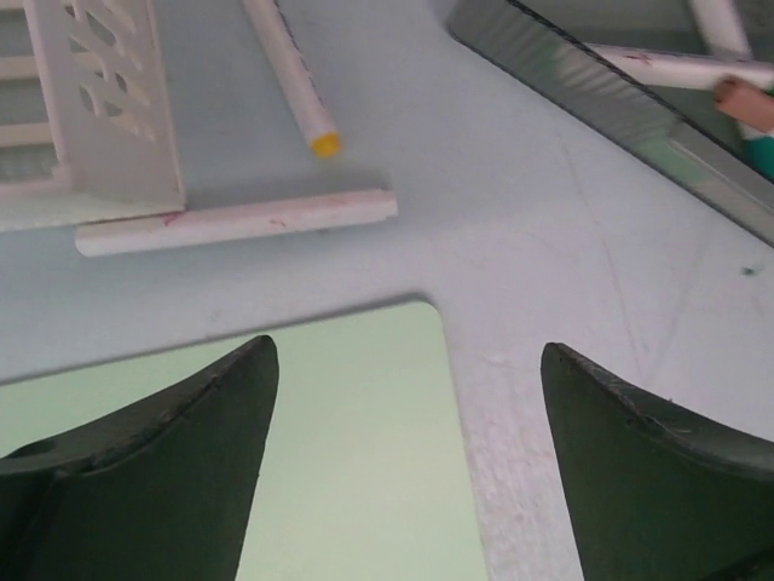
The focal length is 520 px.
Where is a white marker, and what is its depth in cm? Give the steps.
Position in the image: (203, 226)
Edge pixels: (75, 242), (396, 204)
Apparent span = √((396 − 75)² + (242 − 204)²) = 323 px
Real span ≈ 12.2 cm
Depth = focal length × real span ÷ apparent span = 520 × 12.2 ÷ 323 = 19.6 cm
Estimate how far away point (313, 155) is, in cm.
21.1
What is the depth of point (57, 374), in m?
0.206
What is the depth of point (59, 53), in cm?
12.1
